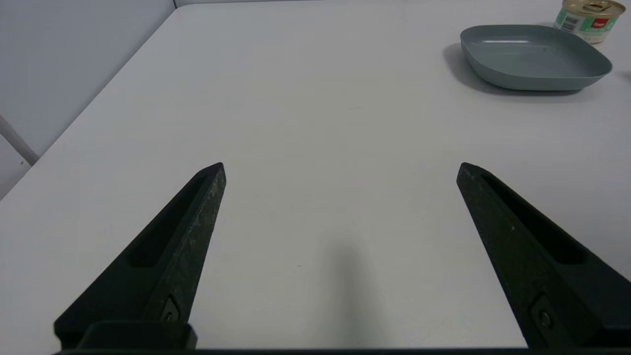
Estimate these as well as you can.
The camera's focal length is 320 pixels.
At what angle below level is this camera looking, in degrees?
45
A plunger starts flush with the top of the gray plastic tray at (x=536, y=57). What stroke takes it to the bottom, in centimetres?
2.0
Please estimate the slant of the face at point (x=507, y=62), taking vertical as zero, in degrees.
89
